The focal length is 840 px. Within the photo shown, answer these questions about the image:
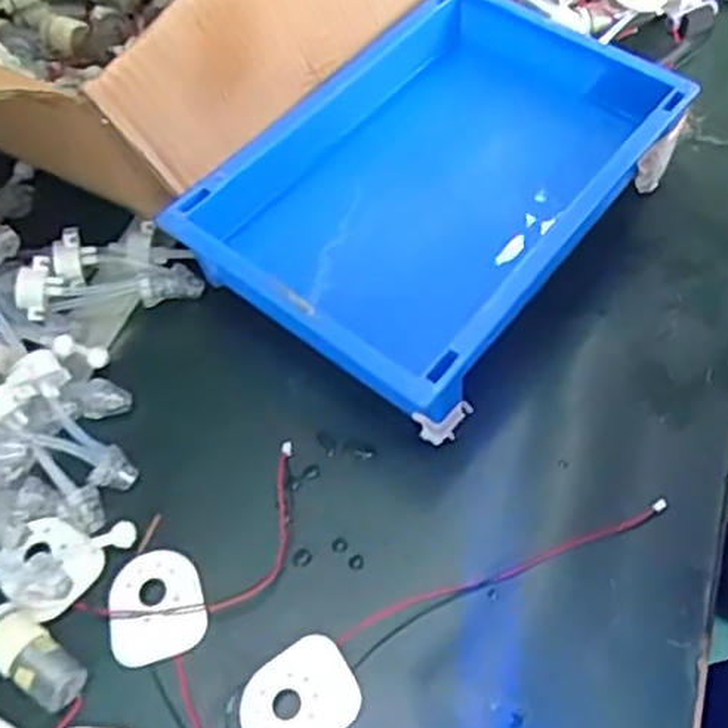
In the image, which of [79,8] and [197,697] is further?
[79,8]

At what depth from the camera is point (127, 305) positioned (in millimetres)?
600

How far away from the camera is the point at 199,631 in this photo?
0.488 meters

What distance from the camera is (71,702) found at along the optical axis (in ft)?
1.595

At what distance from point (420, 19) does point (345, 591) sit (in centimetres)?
41.6

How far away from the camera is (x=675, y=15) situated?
69.5 cm

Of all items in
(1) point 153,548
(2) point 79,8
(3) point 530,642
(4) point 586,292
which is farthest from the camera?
(2) point 79,8

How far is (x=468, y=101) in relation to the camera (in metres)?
0.639

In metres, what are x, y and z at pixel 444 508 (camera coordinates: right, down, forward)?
(0.049, 0.085, 0.514)

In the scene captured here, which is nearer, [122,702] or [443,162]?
[122,702]

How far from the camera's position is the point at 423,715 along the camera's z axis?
1.497ft

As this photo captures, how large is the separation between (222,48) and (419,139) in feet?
0.554

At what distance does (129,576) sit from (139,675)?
0.054 meters

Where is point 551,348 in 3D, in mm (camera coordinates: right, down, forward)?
(126, -11, 560)

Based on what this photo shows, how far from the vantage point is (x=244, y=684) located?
0.480 meters

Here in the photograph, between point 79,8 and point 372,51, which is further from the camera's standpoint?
point 79,8

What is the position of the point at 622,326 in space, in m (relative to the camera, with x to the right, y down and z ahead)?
(0.176, -0.026, 0.561)

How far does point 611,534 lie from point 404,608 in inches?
4.95

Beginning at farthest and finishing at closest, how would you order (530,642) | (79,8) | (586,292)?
(79,8) → (586,292) → (530,642)

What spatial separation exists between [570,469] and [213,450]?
0.223 meters

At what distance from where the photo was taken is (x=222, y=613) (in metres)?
0.494

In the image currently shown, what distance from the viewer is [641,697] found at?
1.482 feet

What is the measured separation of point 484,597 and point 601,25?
0.501 metres
